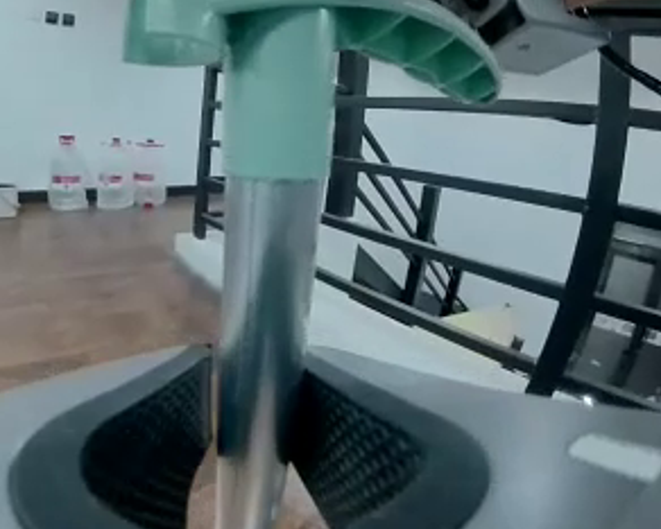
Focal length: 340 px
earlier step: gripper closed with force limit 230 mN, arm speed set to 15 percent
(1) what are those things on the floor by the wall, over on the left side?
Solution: they're big clear plastic bottles with red and white labels.
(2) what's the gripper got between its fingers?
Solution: a shiny metal pole
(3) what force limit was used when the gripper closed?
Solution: the force limit was 230 mN.
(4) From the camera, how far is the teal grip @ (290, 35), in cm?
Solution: 6 cm
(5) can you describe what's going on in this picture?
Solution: a shiny metal pole with a pale green plastic top stands up close to the camera, between two dark textured gripper fingers. behind it there's a black metal railing by a stairway, a brown floor and white walls. a few big clear bottles sit on the floor against the wall.
